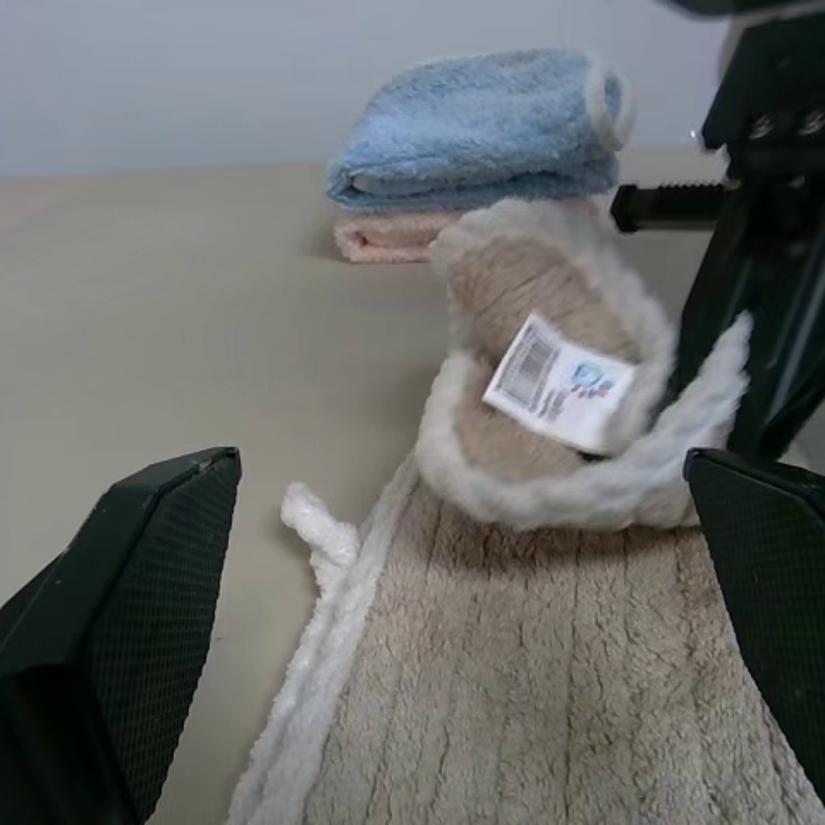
[INFO] width of the label in scene: 0.030m
[INFO] deeper object, the label vs the blue towel: The blue towel
